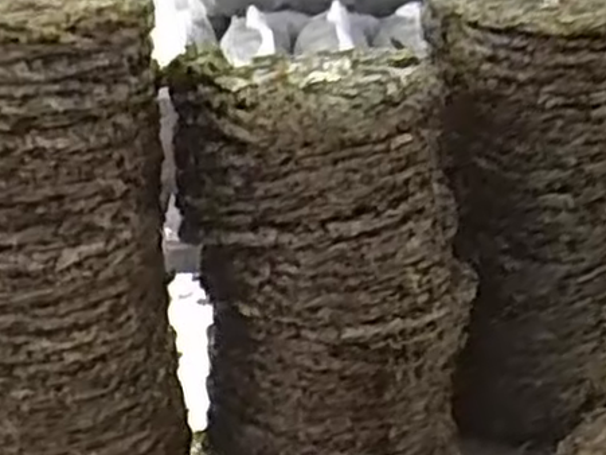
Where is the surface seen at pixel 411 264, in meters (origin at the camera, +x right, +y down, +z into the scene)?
(0.079, 0.027, 0.655)

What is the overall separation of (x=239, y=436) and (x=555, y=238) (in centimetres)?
31.1

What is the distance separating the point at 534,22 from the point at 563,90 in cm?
5.6

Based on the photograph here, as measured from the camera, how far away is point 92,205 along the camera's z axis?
60.4 cm

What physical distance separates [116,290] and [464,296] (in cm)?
27.0

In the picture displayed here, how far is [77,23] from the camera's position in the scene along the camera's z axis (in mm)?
587

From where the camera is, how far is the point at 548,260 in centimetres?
76.8

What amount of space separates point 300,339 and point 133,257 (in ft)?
0.432

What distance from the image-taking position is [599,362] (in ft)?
2.851

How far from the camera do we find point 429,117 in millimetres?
667

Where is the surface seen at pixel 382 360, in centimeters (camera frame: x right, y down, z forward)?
(5.9, 9.8, 66.3)

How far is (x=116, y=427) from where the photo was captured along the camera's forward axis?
0.665 m

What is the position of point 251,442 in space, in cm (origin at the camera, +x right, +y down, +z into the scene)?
(-4.2, 17.5, 73.5)

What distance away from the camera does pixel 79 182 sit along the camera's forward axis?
59.7 centimetres

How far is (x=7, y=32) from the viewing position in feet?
1.857

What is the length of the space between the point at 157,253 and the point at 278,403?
146mm

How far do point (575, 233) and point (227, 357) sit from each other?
0.307 m

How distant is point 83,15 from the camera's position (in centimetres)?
59.1
